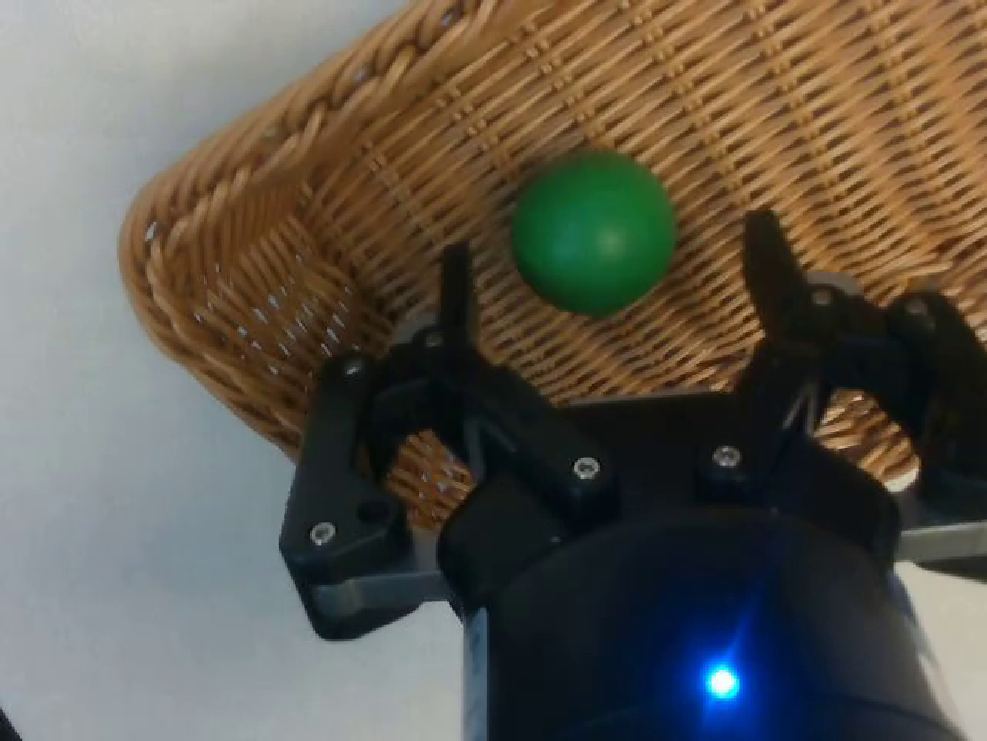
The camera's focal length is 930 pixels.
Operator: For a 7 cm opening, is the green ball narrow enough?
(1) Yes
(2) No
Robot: 1
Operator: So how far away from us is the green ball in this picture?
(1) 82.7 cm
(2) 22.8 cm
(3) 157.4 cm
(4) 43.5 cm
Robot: 2
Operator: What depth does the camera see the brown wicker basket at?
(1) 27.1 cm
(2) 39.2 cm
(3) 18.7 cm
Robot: 1
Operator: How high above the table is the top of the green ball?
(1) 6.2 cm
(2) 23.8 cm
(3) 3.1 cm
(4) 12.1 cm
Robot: 1
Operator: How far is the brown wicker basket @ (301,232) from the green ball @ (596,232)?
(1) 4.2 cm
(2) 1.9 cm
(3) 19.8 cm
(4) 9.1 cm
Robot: 4
